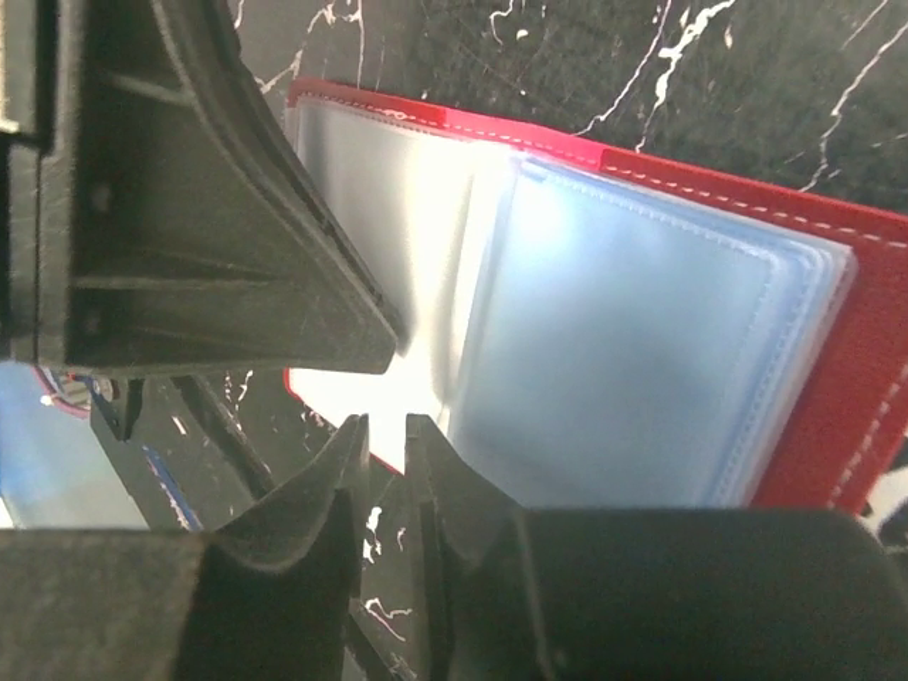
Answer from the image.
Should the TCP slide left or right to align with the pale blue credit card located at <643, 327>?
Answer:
right
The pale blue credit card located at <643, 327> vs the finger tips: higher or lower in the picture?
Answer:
higher
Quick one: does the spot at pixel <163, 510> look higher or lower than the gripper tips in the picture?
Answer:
lower
